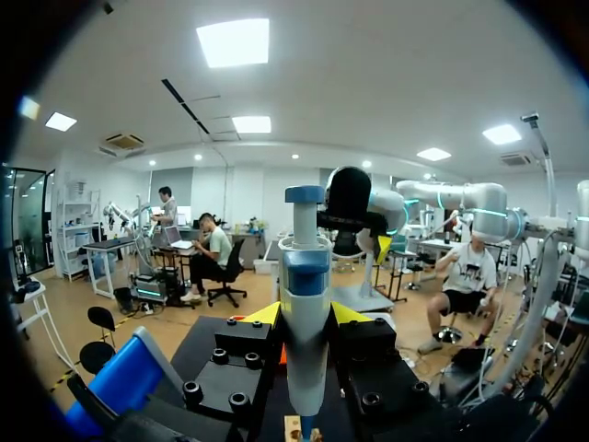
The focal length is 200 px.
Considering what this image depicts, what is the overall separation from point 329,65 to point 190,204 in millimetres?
5047

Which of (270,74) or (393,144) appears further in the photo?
(393,144)

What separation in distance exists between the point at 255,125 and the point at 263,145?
0.854 m

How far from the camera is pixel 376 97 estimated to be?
6.106ft

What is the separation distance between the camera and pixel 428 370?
3.369ft

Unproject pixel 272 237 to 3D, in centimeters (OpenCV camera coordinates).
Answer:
(-84.2, 19.8, 535.2)

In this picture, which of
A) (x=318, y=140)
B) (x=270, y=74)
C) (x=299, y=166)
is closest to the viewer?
(x=270, y=74)

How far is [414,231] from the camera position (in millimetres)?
4571

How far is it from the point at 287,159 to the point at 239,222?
81.78 inches

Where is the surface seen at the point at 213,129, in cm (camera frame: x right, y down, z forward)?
(-155.5, -173.2, 278.2)

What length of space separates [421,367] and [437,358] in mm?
221

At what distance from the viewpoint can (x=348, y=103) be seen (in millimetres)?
2123

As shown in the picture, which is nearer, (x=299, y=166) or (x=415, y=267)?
(x=415, y=267)

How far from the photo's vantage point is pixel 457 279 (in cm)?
127.8

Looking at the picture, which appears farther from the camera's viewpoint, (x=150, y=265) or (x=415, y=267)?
(x=415, y=267)

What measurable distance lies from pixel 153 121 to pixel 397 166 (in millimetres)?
5458

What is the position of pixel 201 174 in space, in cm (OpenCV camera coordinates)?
(-295.5, -160.2, 493.4)

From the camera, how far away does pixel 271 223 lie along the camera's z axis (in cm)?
532.2

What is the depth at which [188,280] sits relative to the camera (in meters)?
2.734

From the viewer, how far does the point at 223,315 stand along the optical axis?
2012 mm

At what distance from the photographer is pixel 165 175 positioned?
4703mm

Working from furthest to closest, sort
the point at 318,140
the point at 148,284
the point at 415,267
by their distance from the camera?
the point at 318,140
the point at 415,267
the point at 148,284

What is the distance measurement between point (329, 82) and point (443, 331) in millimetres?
2958
